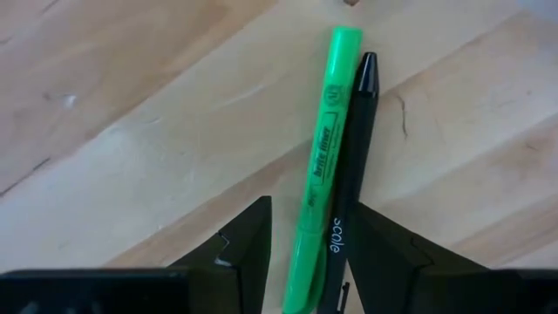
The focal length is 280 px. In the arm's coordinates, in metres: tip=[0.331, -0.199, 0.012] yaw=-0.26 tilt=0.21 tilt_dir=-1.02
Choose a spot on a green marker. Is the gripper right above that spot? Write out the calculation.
Green marker: pixel (307, 270)
Going straight down, the gripper lands at: (307, 209)
Offset right in the image ≈ -0.001 m
Offset up in the image ≈ -0.028 m
Image right, in the arm's axes = (cos(yaw), sin(yaw)) = (cos(-0.26), sin(-0.26)) = (0.966, -0.257)
Image up, in the arm's axes = (-sin(yaw), cos(yaw)) = (0.257, 0.966)
Move = offset right × image right + offset up × image up = -0.001 × (0.966, -0.257) + (-0.028) × (0.257, 0.966) = (-0.008, -0.027) m
New position = tip + move = (0.331, -0.199) + (-0.008, -0.027) = (0.323, -0.226) m
Length of the move = √((-0.008)² + (-0.027)²) = 0.028 m
Lined up (within 0.02 m)? 0.028 ≥ 0.02, so no
